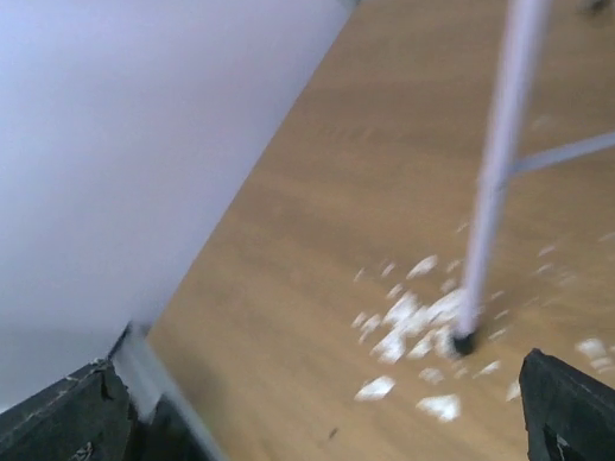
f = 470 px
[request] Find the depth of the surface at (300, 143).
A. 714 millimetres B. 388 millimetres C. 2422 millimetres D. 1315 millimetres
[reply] A
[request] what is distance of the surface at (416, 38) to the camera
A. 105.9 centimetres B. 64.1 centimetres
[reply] B
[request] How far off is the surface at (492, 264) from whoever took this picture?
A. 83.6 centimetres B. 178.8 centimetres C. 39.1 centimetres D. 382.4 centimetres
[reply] C
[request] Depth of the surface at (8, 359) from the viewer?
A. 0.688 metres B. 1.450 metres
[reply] A
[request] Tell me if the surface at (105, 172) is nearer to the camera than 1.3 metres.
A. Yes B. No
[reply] A
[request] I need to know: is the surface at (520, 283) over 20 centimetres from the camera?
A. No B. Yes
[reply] B
